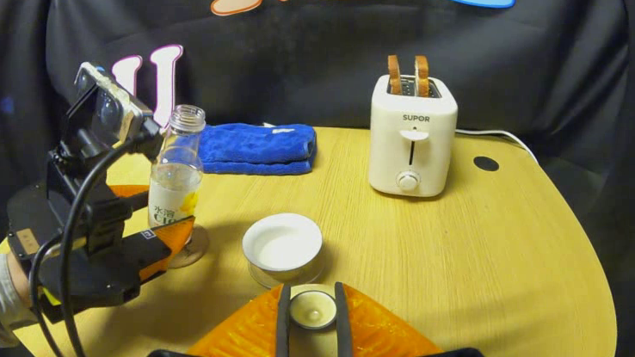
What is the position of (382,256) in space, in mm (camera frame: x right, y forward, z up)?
(83, 333, -114)

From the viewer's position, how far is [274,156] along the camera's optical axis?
1.692 ft

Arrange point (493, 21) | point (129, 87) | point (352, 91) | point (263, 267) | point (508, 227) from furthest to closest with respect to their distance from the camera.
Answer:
point (129, 87) → point (352, 91) → point (493, 21) → point (508, 227) → point (263, 267)

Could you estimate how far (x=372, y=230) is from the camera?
1.236 feet

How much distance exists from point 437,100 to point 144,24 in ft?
2.543

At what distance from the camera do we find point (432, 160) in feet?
1.223

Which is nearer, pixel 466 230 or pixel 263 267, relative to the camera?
pixel 263 267

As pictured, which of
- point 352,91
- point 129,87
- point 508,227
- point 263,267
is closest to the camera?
point 263,267

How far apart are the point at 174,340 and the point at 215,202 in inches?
11.10

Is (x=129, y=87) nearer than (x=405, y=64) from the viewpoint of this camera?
No

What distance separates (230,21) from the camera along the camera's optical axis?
21.31 inches

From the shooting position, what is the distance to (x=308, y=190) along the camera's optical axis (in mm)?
473

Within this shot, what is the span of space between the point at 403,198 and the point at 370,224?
86 millimetres

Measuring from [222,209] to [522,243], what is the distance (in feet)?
1.574

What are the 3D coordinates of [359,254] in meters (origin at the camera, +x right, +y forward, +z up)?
(0.054, 0.341, -0.111)

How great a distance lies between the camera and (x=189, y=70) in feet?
2.140

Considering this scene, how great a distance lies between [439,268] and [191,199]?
304 mm

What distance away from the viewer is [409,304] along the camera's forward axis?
26.5 cm

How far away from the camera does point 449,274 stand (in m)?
0.292

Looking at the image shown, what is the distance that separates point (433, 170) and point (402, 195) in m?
0.078

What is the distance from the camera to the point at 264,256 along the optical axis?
0.948 feet

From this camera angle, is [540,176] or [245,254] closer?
[245,254]

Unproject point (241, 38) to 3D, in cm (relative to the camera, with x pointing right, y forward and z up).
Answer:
(-18.5, 57.1, 38.6)
